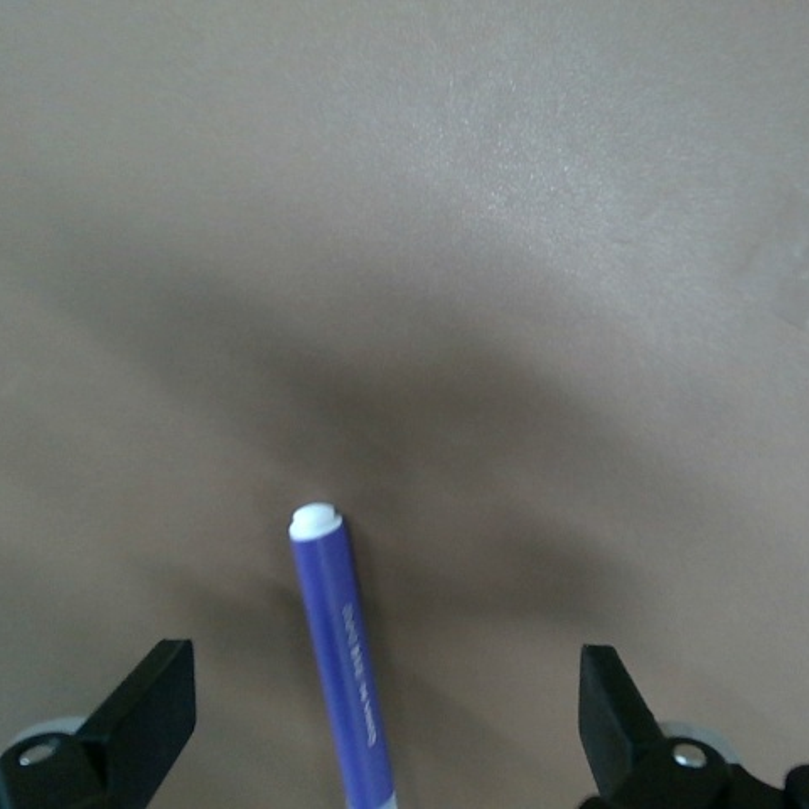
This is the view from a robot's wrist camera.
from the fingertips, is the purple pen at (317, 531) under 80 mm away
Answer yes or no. Yes
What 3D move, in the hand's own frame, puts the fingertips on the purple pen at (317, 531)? Left by 21 mm / up by 27 mm / forward by 21 mm
